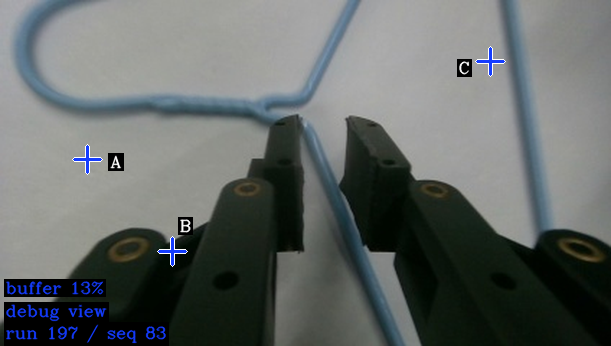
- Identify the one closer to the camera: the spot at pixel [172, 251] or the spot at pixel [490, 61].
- the spot at pixel [172, 251]
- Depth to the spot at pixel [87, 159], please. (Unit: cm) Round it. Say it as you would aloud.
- ten centimetres
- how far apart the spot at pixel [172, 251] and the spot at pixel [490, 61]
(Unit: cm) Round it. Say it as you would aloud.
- fifteen centimetres
